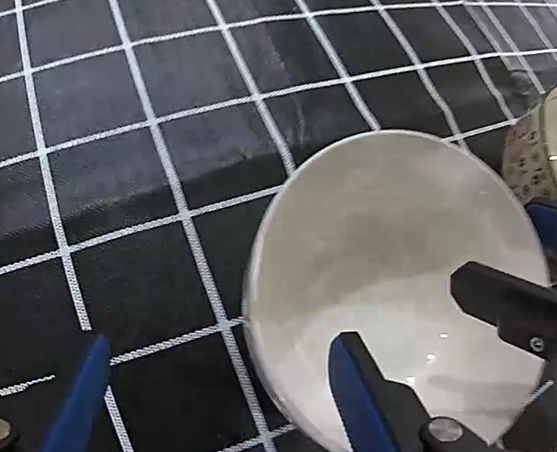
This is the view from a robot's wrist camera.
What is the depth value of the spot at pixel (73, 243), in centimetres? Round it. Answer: 17
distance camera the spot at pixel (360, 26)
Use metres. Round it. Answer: 0.25
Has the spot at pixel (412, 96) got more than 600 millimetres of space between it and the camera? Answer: No.
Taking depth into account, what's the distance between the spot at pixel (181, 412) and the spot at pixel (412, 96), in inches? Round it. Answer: 8
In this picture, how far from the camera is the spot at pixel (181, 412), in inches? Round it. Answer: 6
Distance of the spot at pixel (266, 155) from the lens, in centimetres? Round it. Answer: 21
